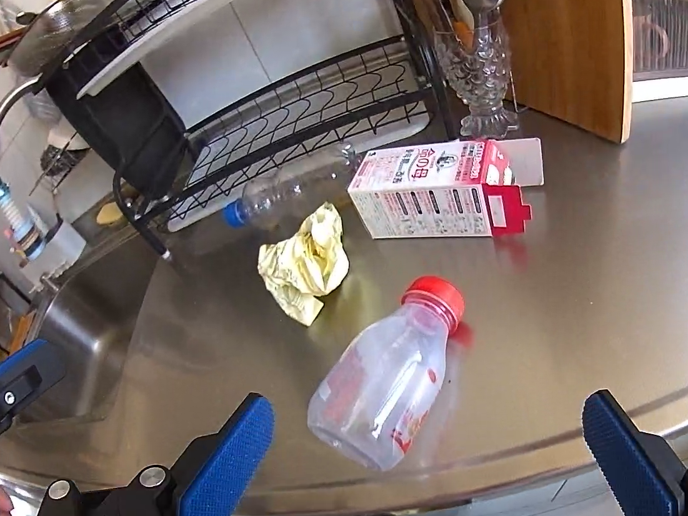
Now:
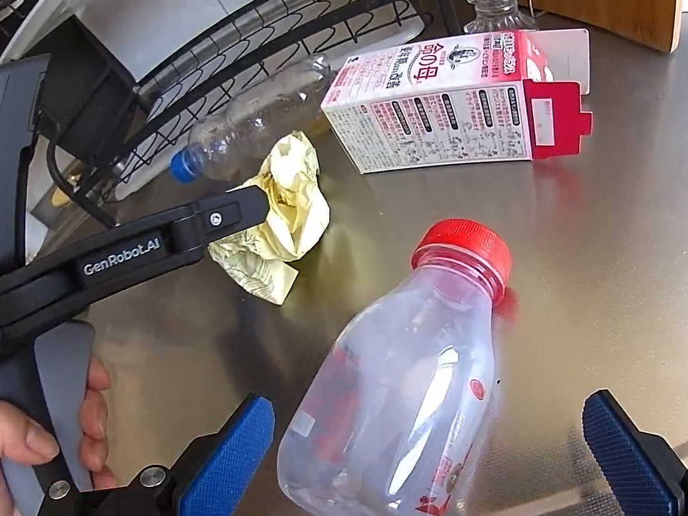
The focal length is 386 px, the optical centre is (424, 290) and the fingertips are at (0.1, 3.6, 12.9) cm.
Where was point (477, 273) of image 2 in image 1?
[440, 311]
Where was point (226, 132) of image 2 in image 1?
[272, 193]
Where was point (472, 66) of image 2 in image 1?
[450, 170]
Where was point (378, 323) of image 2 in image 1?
[377, 336]
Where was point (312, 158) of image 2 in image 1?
[338, 224]
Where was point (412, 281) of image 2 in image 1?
[399, 312]
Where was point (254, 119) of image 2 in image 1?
[294, 185]
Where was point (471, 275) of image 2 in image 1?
[437, 312]
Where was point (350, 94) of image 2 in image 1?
[368, 183]
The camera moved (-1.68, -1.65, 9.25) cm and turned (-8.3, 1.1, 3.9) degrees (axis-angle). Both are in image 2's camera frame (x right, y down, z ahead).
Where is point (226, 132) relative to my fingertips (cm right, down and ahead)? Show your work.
Match in image 1: (272, 193)
Lens distortion: too large to triangulate
Depth by eye ≈ 25.3 cm
Right of the camera ≈ -15.4 cm
Down from the camera ≈ -12.3 cm
From the fingertips = (right, down, depth) − fingertips = (-15.4, -12.3, 25.3) − (0.1, 3.6, 12.9) = (-15.5, -15.9, 12.4) cm
Would closing now pinch that exact spot? no
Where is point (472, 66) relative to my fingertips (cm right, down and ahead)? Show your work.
Match in image 1: (450, 170)
Lens distortion: too large to triangulate
Depth by eye ≈ 16.8 cm
Right of the camera ≈ 2.4 cm
Down from the camera ≈ -11.2 cm
From the fingertips = (right, down, depth) − fingertips = (2.4, -11.2, 16.8) − (0.1, 3.6, 12.9) = (2.3, -14.8, 3.9) cm
Would closing now pinch that exact spot? no
